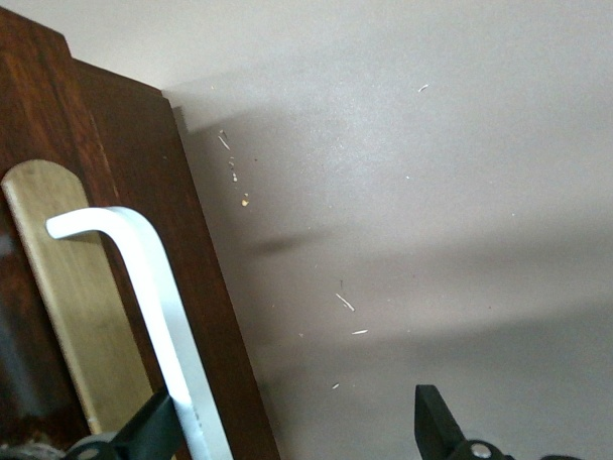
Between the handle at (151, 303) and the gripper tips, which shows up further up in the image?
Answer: the handle at (151, 303)
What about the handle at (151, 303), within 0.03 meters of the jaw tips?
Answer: no
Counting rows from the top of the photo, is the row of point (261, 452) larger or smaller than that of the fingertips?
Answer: larger
